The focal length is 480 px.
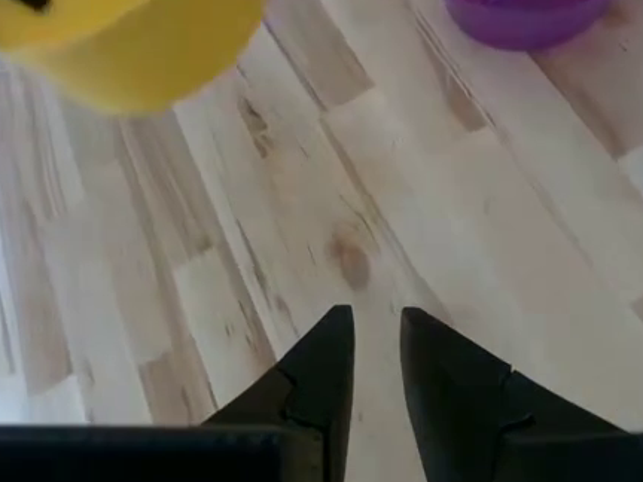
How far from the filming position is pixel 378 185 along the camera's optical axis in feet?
0.984

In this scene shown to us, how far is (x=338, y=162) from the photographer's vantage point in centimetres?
31.3

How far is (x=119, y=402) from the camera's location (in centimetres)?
30.6

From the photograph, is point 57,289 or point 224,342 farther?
point 57,289

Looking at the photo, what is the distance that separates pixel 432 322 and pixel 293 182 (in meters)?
0.234

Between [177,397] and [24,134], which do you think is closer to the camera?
[177,397]

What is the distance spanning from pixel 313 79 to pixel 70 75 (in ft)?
0.621

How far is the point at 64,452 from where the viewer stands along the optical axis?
35 mm

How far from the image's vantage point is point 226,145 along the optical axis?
1.129 ft

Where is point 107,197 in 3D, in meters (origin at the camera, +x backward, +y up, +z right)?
(-0.362, 0.032, -0.158)

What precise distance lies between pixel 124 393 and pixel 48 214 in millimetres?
158

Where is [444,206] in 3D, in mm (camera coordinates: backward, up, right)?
(-283, 21, 73)

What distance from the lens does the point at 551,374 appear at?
239 mm

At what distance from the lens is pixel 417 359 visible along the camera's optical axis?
0.088 meters

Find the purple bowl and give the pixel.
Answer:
[527,3]

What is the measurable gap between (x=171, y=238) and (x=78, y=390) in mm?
117

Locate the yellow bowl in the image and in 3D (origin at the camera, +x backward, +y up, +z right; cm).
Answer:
(124, 34), at (-16.5, 6.9, -6.6)

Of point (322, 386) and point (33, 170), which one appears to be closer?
point (322, 386)

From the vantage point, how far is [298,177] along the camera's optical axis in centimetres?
31.9
